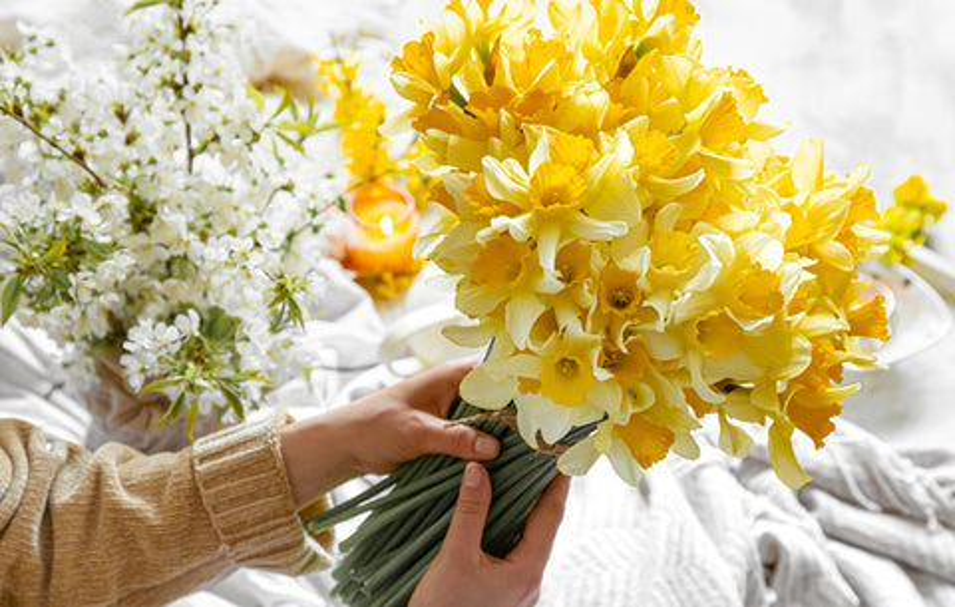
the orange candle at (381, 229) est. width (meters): 0.058
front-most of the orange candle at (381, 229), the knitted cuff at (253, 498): knitted cuff
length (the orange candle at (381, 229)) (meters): 0.082
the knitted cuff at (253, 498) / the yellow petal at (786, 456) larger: knitted cuff
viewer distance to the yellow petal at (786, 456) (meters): 0.761
